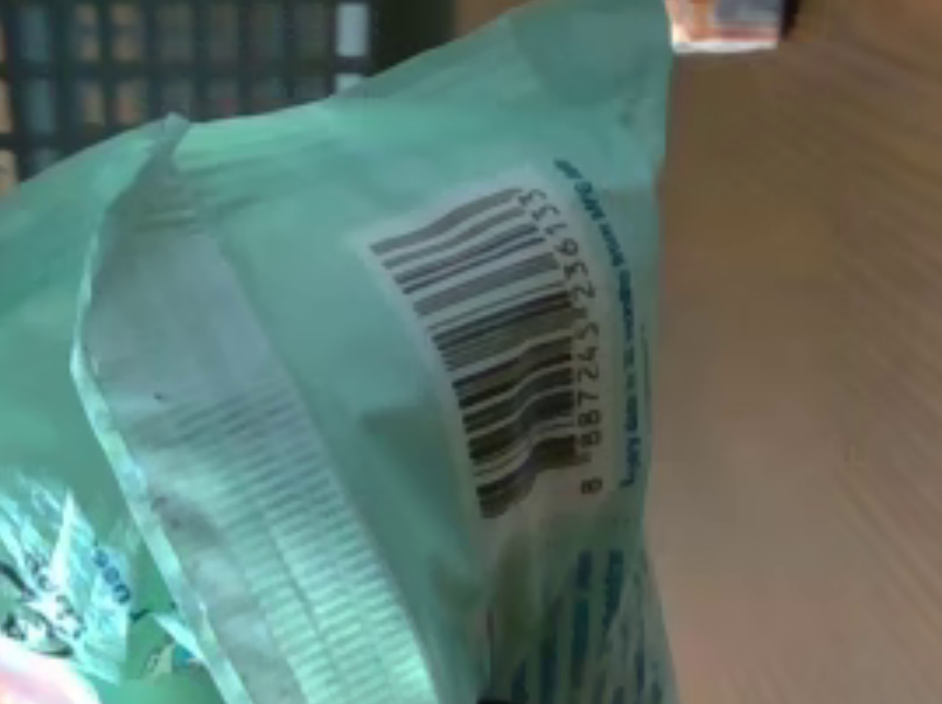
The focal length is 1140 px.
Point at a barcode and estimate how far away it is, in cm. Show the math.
Location: (492, 267)
Opposite edges: (457, 204), (570, 468)
Span in pixels = √((570 - 457)² + (468 - 204)²) = 287 px
Real span ≈ 2.5 cm
Distance = focal length × real span / span in pixels = 1140 × 2.5 / 287 = 9.9 cm
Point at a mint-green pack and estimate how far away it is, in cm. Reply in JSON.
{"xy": [218, 415], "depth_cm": 8.0}
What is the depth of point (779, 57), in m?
0.242
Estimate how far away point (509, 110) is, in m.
0.106
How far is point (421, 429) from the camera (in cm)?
8.8
